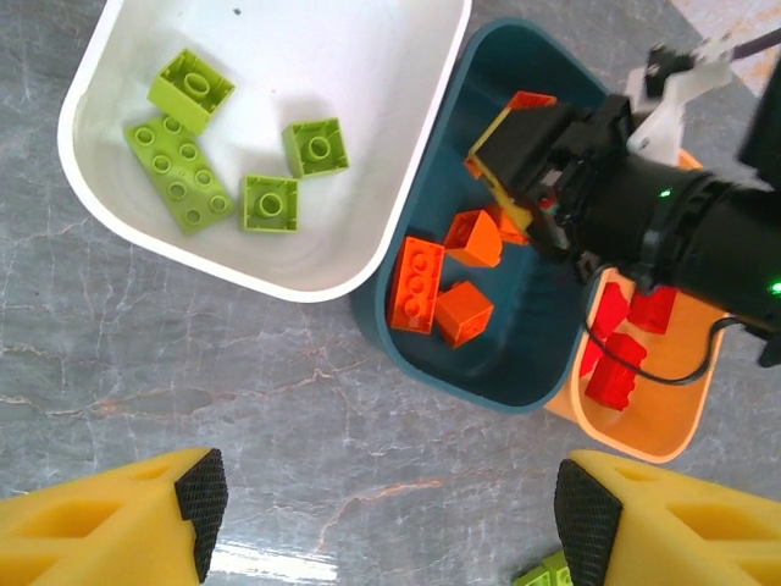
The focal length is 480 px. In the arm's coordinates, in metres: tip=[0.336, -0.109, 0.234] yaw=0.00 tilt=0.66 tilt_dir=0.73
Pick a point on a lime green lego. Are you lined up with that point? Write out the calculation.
Lime green lego: at (166, 149)
Going straight down, the gripper lands at: (209, 345)
Offset right in the picture ≈ -0.022 m
Offset up in the picture ≈ 0.112 m
Picture right, in the arm's axes = (cos(yaw), sin(yaw)) = (cos(0.00), sin(0.00)) = (1.000, 0.000)
Picture up, in the arm's axes = (-sin(yaw), cos(yaw)) = (0.000, 1.000)
Move = offset right × picture right + offset up × picture up = -0.022 × (1.000, 0.000) + 0.112 × (0.000, 1.000) = (-0.022, 0.112) m
Goal = tip + move = (0.336, -0.109) + (-0.022, 0.112) = (0.314, 0.003) m
Distance to move = √((-0.022)² + 0.112²) = 0.114 m
Lined up (within 0.02 m)? 0.114 ≥ 0.02, so no
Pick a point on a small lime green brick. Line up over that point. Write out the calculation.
Small lime green brick: at (315, 149)
Going straight down, the gripper lands at: (209, 345)
Offset right in the picture ≈ 0.062 m
Offset up in the picture ≈ 0.118 m
Picture right, in the arm's axes = (cos(yaw), sin(yaw)) = (cos(0.00), sin(0.00)) = (1.000, 0.000)
Picture up, in the arm's axes = (-sin(yaw), cos(yaw)) = (0.000, 1.000)
Move = offset right × picture right + offset up × picture up = 0.062 × (1.000, 0.000) + 0.118 × (0.000, 1.000) = (0.062, 0.118) m
Goal = tip + move = (0.336, -0.109) + (0.062, 0.118) = (0.398, 0.009) m
Distance to move = √(0.062² + 0.118²) = 0.133 m
Already lined up (within 0.02 m)? 0.133 ≥ 0.02, so no
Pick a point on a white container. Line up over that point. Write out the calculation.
White container: at (364, 61)
Going straight down, the gripper lands at: (209, 345)
Offset right in the picture ≈ 0.103 m
Offset up in the picture ≈ 0.185 m
Picture right, in the arm's axes = (cos(yaw), sin(yaw)) = (cos(0.00), sin(0.00)) = (1.000, 0.000)
Picture up, in the arm's axes = (-sin(yaw), cos(yaw)) = (0.000, 1.000)
Move = offset right × picture right + offset up × picture up = 0.103 × (1.000, 0.000) + 0.185 × (0.000, 1.000) = (0.103, 0.185) m
Goal = tip + move = (0.336, -0.109) + (0.103, 0.185) = (0.439, 0.076) m
Distance to move = √(0.103² + 0.185²) = 0.212 m
Already lined up (within 0.02 m)? 0.212 ≥ 0.02, so no
